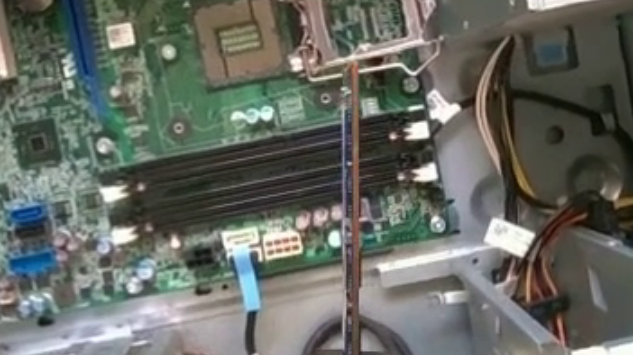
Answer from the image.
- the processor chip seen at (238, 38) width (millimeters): 39
